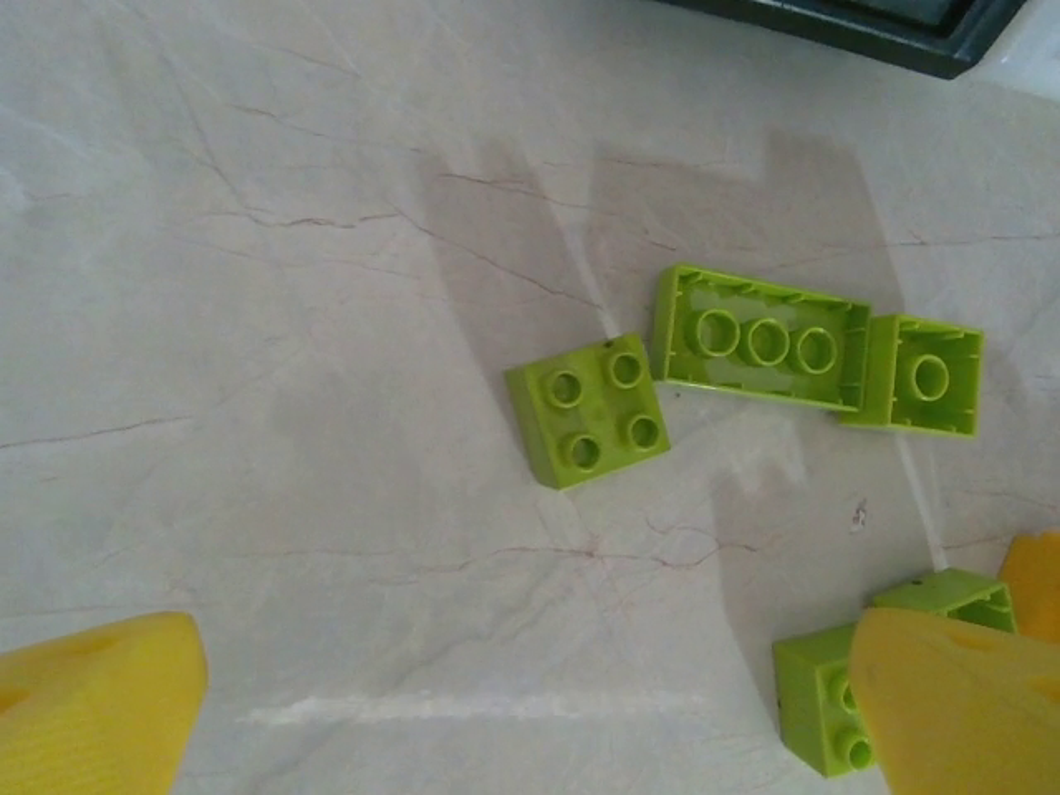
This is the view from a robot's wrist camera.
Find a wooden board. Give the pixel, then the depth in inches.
no wooden board visible
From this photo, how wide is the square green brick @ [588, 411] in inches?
1.4 in
